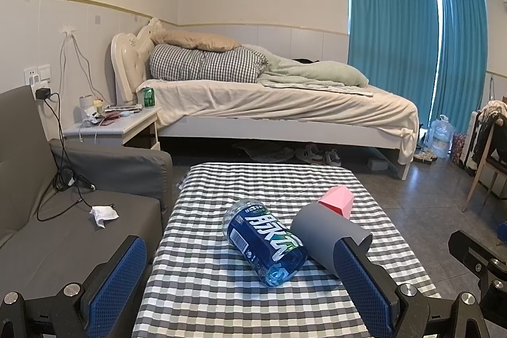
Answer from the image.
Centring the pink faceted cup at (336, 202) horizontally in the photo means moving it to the left.
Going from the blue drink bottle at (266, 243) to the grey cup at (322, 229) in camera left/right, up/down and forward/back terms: 73 millimeters to the right, 8 millimeters up and 21 millimeters forward.
